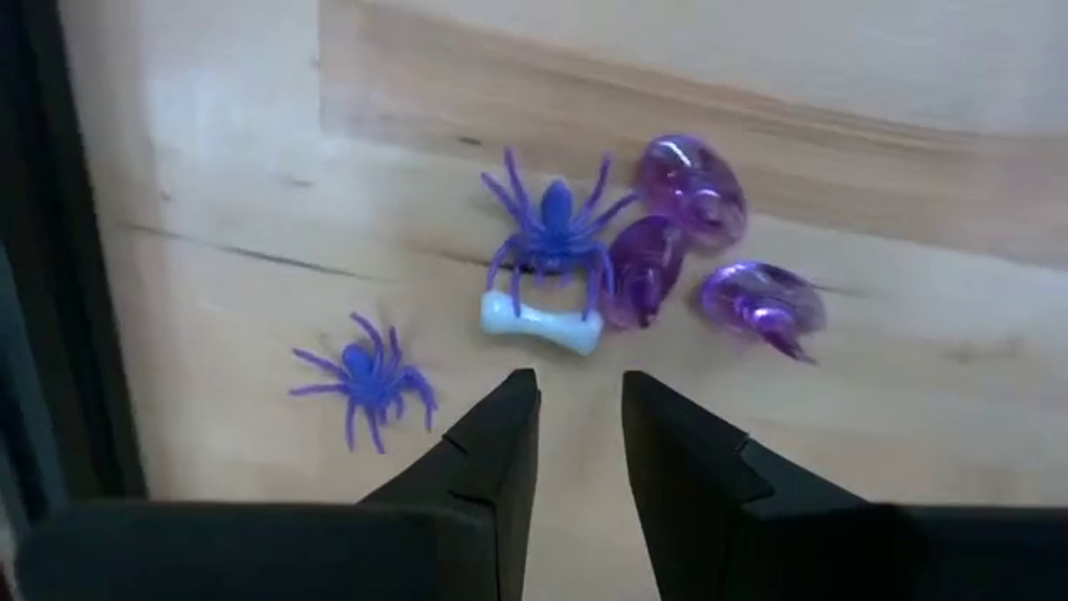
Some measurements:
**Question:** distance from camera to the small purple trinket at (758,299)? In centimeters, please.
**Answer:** 10.4 cm.

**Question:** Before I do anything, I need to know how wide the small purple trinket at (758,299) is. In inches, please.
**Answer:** 0.5 in.

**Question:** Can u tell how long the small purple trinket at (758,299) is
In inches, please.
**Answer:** 1.0 in.

